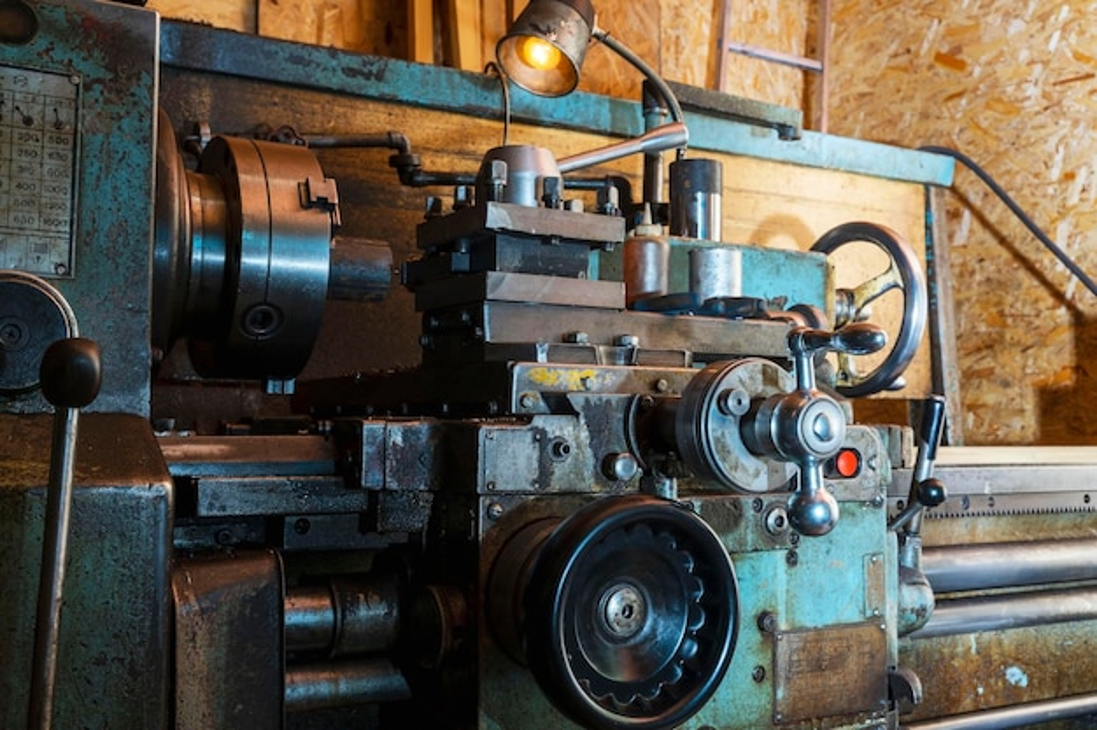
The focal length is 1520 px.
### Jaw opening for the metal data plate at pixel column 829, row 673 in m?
0.11 metres

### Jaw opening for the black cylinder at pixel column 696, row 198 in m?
0.06 metres

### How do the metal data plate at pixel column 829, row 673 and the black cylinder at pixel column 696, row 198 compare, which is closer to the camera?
The metal data plate

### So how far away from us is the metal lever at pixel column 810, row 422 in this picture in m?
1.31 metres

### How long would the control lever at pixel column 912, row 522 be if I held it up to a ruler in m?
0.26 metres

